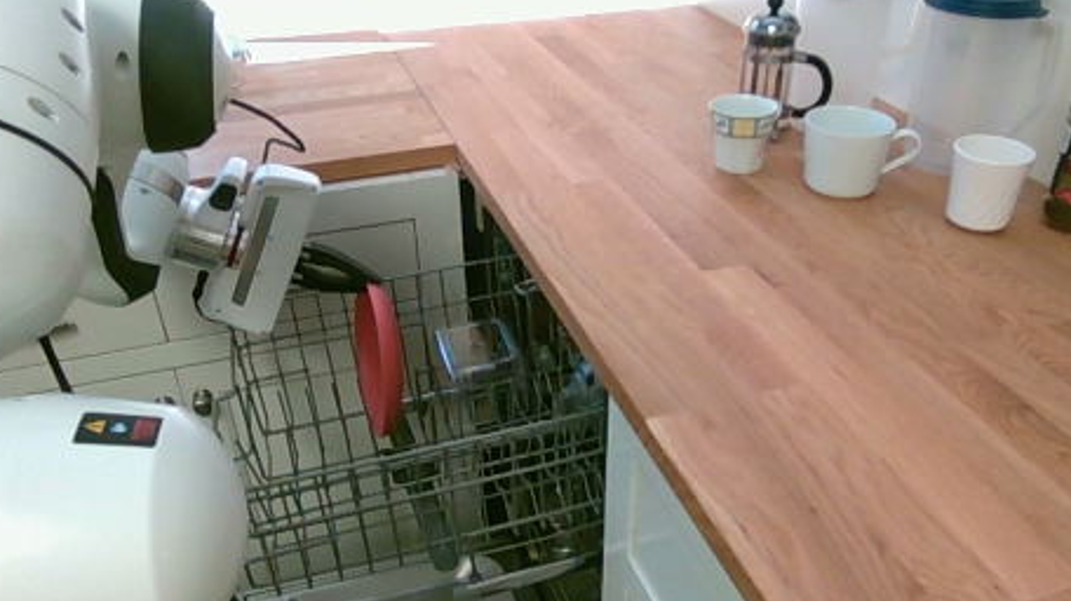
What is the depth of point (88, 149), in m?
0.706
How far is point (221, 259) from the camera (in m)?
1.016
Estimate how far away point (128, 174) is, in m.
0.869
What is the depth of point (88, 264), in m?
0.823
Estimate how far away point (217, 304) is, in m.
1.047
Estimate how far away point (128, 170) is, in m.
0.870
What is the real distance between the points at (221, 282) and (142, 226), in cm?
17.0
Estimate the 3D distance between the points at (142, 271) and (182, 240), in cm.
11.1
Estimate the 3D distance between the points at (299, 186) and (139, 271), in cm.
19.9
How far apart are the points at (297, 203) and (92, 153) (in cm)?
30.4
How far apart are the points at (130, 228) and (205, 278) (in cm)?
18.6
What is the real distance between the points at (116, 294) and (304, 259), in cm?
22.5
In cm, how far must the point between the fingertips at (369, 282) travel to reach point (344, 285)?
3.2
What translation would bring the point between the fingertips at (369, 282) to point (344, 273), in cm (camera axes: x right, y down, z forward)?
-2.5, -1.0, -2.4
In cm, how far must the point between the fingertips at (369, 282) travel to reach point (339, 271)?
4.2
